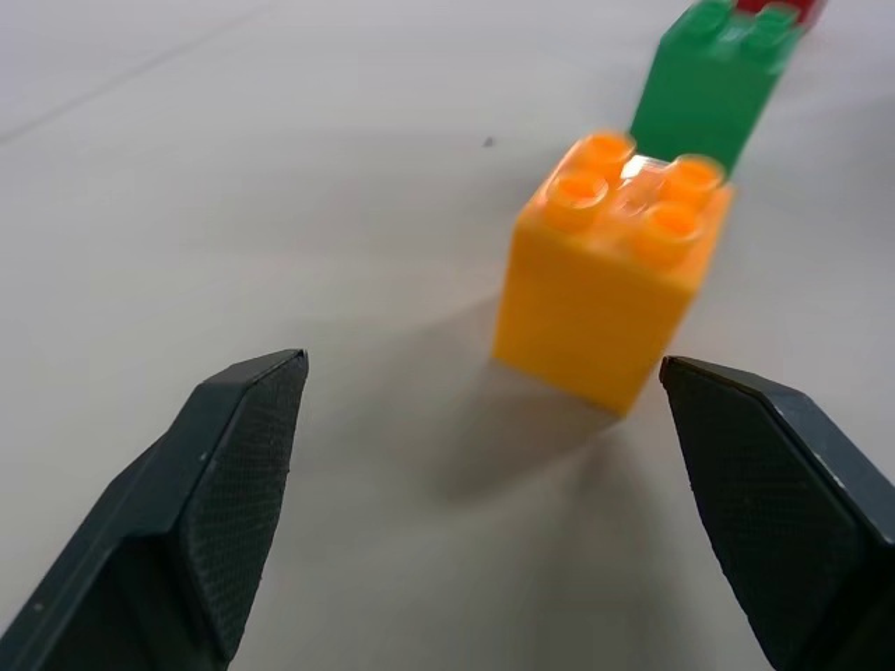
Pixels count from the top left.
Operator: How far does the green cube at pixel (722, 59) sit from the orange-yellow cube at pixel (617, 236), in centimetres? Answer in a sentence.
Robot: The straight-line distance between the orange-yellow cube at pixel (617, 236) and the green cube at pixel (722, 59) is 8.7 centimetres.
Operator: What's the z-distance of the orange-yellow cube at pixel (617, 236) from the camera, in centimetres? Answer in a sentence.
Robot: Along the camera's viewing axis, the orange-yellow cube at pixel (617, 236) is 9.4 centimetres out.
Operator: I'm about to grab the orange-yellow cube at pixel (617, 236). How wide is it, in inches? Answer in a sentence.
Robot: The width of the orange-yellow cube at pixel (617, 236) is 1.2 inches.
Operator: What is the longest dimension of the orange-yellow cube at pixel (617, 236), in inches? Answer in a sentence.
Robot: Lengthwise, the orange-yellow cube at pixel (617, 236) comes in at around 1.9 inches.
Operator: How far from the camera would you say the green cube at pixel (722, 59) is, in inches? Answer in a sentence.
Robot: The green cube at pixel (722, 59) lies at roughly 5.7 inches from the camera.
